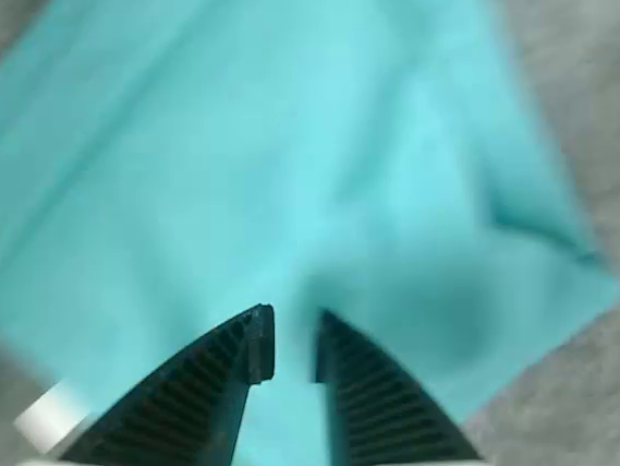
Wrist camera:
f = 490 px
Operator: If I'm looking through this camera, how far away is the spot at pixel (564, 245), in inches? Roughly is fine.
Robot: 7 inches
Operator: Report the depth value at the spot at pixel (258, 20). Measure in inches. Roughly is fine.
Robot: 6 inches
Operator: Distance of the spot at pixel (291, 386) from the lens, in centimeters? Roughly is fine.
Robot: 18 centimeters
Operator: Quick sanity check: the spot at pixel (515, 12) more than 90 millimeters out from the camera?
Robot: yep
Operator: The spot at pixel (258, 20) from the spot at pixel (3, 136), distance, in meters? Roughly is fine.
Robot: 0.09 meters
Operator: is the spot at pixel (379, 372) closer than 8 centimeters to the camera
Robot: nope
